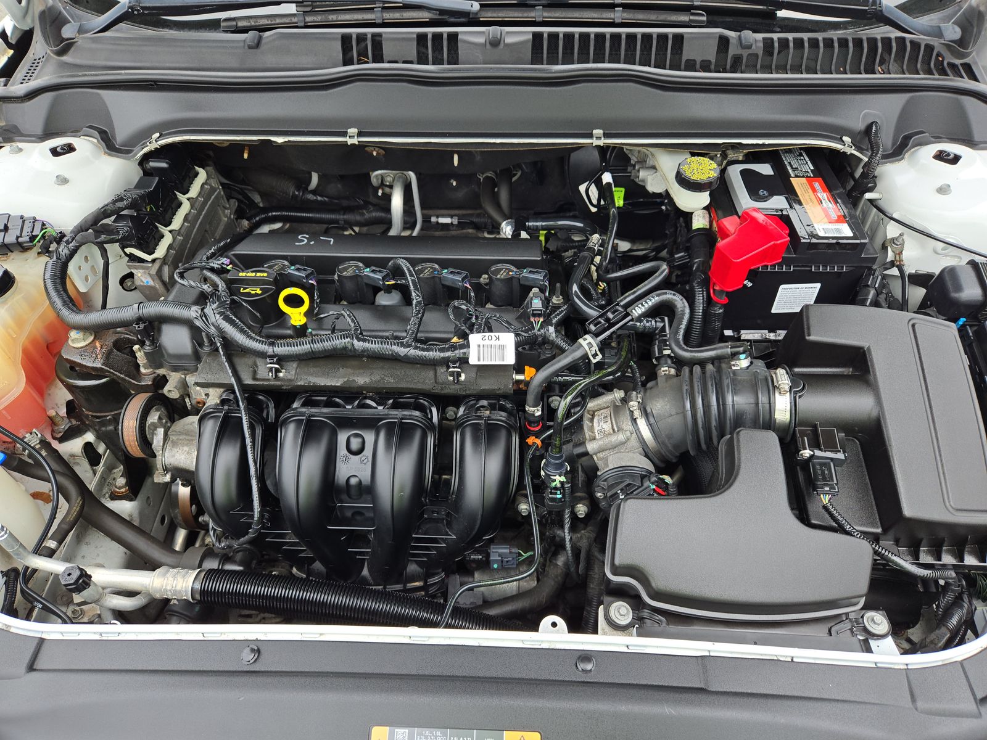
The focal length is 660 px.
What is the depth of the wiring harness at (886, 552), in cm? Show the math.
Endpoints: (821, 501), (954, 579)
Real size ~ 13.5 cm
Apparent size = sqrt((954 - 821)**2 + (579 - 501)**2) = 154 px
Distance = focal length * real size / apparent size = 660 * 13.5 / 154 = 57.9 cm
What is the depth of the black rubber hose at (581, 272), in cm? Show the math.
Endpoints: (590, 236), (592, 318)
Real size ~ 10.2 cm
Apparent size = sqrt((592 - 590)**2 + (318 - 236)**2) = 82 px
Distance = focal length * real size / apparent size = 660 * 10.2 / 82 = 82.1 cm
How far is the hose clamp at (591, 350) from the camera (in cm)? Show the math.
Endpoints: (584, 335), (600, 360)
Real size ~ 3.4 cm
Apparent size = sqrt((600 - 584)**2 + (360 - 335)**2) = 30 px
Distance = focal length * real size / apparent size = 660 * 3.4 / 30 = 74.8 cm
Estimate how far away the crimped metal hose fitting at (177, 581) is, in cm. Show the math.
Endpoints: (147, 591), (200, 570)
Real size ~ 5.5 cm
Apparent size = sqrt((200 - 147)**2 + (591 - 570)**2) = 57 px
Distance = focal length * real size / apparent size = 660 * 5.5 / 57 = 63.7 cm
